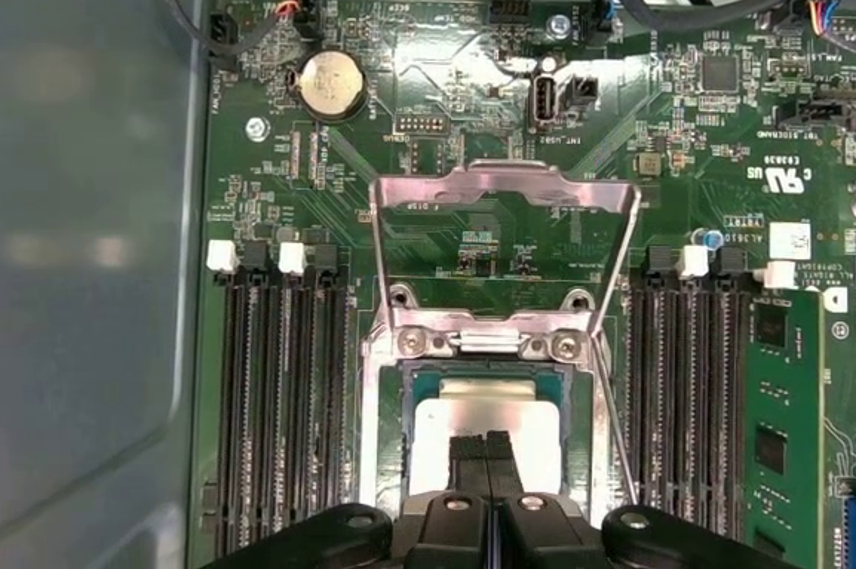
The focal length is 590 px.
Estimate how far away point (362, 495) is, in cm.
17.8
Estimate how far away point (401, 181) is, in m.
0.132
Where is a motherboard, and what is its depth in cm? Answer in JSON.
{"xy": [696, 359], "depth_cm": 17.8}
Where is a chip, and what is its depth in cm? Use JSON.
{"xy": [769, 443], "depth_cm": 16.3}
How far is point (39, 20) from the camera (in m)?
0.113
